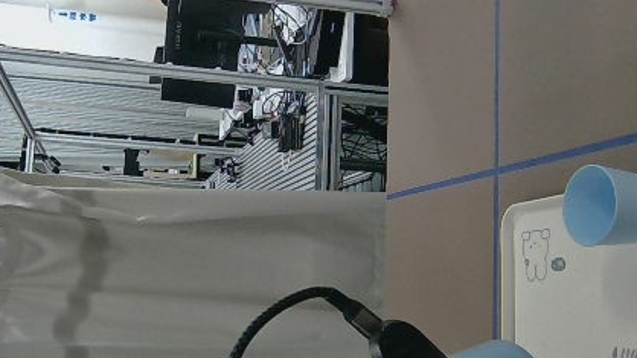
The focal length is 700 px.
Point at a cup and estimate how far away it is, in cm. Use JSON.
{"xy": [611, 206], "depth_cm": 65.9}
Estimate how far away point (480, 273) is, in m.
1.005
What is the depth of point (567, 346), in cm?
80.1
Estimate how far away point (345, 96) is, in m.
2.013
